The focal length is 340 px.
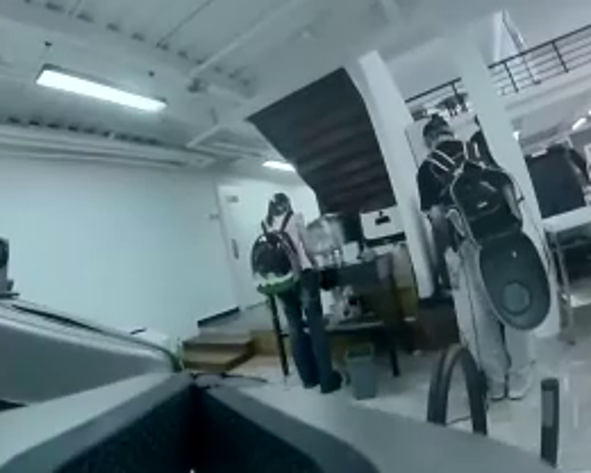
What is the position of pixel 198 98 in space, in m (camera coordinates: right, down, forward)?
(-0.992, -1.491, 3.402)

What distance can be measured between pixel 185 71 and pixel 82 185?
5.670 feet

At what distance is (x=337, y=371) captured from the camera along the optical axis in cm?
263.2

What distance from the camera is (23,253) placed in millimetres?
2520

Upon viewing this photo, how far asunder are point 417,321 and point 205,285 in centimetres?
277.9

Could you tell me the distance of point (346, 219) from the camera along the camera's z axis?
4.202 meters

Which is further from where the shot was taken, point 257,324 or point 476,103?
point 257,324

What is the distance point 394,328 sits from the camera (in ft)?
8.990

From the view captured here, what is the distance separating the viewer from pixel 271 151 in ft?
16.476

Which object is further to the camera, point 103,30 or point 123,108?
point 123,108

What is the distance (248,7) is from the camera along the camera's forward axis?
2263 millimetres

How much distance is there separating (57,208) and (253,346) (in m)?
2.534

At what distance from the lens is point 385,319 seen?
278.0cm

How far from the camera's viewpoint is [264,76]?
129.09 inches

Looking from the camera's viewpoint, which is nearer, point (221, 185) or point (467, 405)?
point (467, 405)

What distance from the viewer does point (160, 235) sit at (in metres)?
4.002

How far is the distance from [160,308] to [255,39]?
3.112 m

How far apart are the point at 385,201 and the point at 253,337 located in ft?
6.752

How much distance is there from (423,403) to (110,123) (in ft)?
12.475

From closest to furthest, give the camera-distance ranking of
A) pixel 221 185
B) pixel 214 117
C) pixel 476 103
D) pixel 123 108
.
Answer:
pixel 476 103 < pixel 123 108 < pixel 214 117 < pixel 221 185

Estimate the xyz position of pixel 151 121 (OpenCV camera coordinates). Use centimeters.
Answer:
(-162.3, -133.6, 355.4)

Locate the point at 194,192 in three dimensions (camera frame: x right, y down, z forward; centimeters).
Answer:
(-140.3, -62.1, 463.8)

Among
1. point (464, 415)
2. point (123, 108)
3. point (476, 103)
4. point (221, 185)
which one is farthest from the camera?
point (221, 185)
